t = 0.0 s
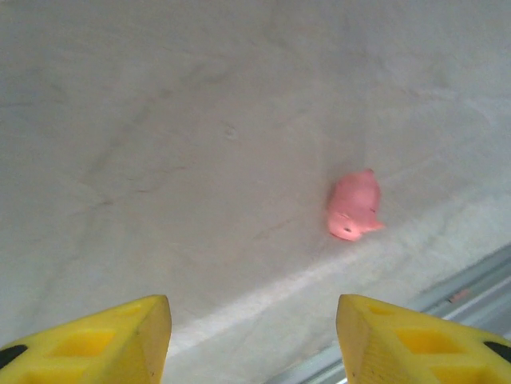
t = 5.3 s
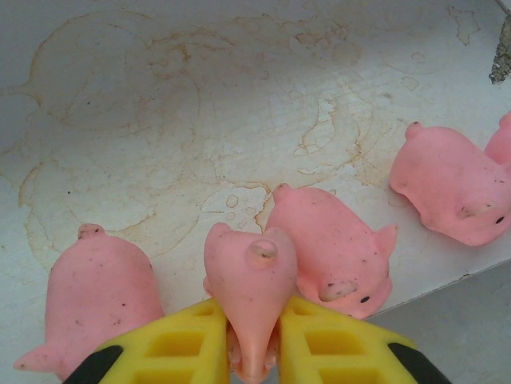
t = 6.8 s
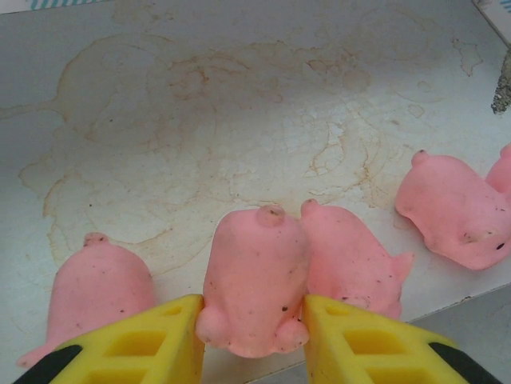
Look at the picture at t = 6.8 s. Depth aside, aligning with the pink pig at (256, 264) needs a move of 0.0 cm right and 2.3 cm up.
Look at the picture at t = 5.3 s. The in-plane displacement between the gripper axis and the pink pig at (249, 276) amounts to 0.1 cm left and 2.1 cm up.
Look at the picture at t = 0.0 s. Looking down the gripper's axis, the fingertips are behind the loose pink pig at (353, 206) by 10.9 cm.
